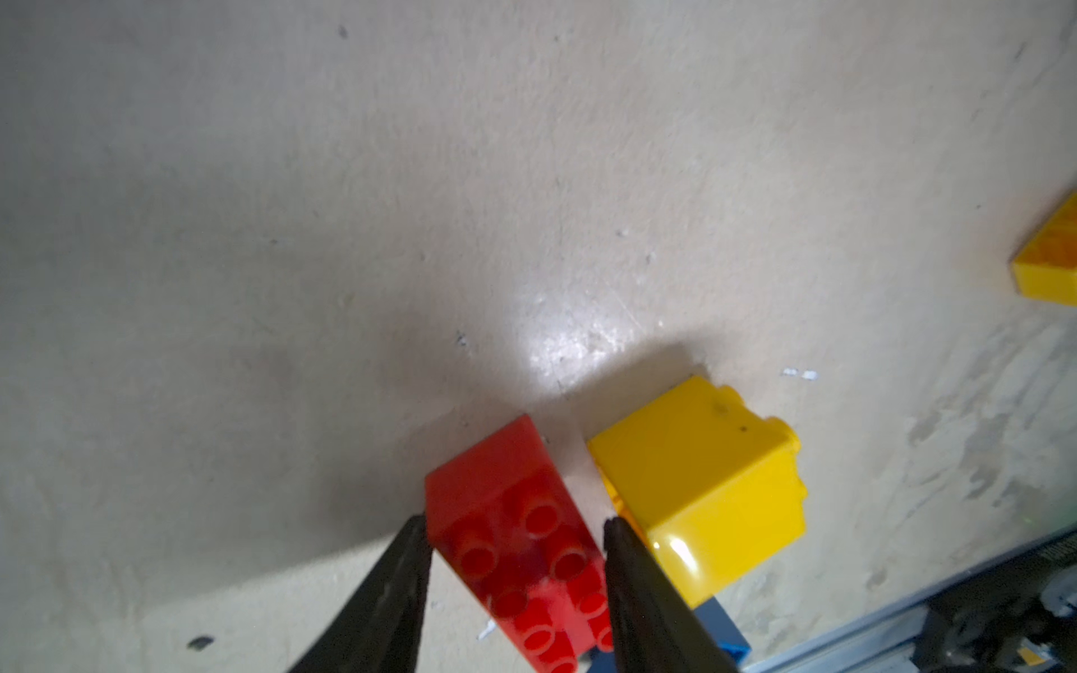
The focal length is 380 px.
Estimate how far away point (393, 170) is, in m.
0.077
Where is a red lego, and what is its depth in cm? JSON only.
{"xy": [506, 495], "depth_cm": 8.3}
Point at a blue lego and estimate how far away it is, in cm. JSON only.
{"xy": [719, 623], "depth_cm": 12.5}
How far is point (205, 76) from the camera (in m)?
0.065
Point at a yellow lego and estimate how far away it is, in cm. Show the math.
Pixel: (699, 484)
Edges: (635, 528), (789, 426)
Apparent size = sqrt((789 - 635)^2 + (528 - 426)^2) = 185 px
True size: about 4.3 cm
Depth = focal length * true size / apparent size = 380 * 4.3 / 185 = 8.8 cm
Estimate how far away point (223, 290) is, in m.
0.075
